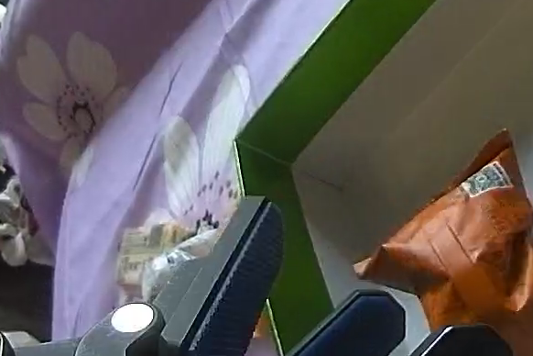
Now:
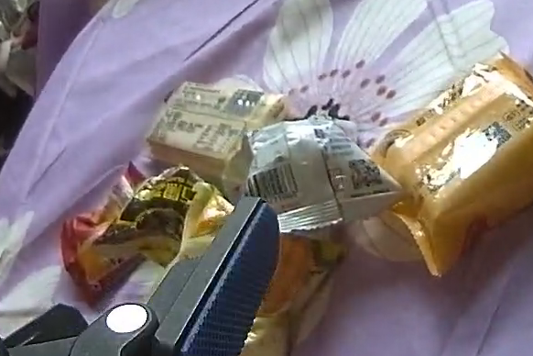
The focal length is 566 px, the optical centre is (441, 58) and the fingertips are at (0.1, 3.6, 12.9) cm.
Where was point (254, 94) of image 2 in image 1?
[160, 227]
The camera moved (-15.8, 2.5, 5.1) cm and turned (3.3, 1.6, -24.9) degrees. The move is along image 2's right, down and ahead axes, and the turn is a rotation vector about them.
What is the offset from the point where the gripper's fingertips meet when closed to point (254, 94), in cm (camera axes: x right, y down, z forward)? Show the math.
Match in image 1: (160, 227)
Lens distortion: too large to triangulate
Estimated depth ≈ 32.7 cm
Right of the camera ≈ -11.3 cm
Down from the camera ≈ 2.2 cm
From the fingertips = (right, down, depth) - fingertips = (-11.3, 2.2, 32.7) - (0.1, 3.6, 12.9) = (-11.4, -1.4, 19.8) cm
Between the fingers? no
